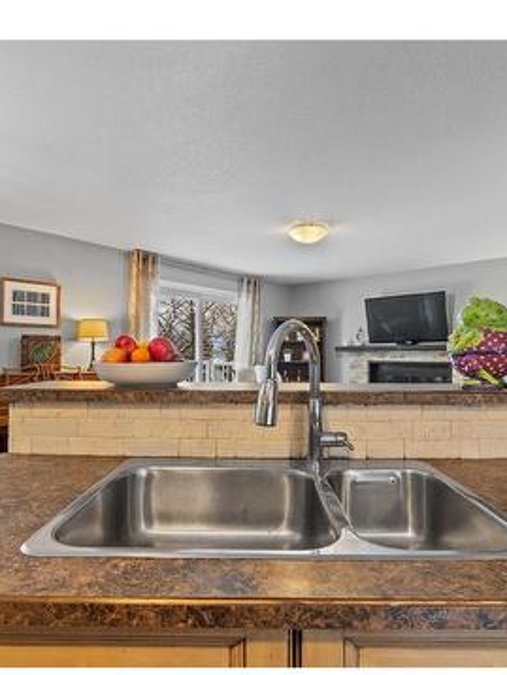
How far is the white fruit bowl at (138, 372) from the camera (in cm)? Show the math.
Edge pixels: (96, 374), (193, 373)
Real span ≈ 28.0 cm
Apparent span = √((193 - 96)² + (374 - 373)²) = 97 px
Focal length ≈ 450 px
Depth = focal length · real span / apparent span = 450 · 28.0 / 97 = 129.9 cm
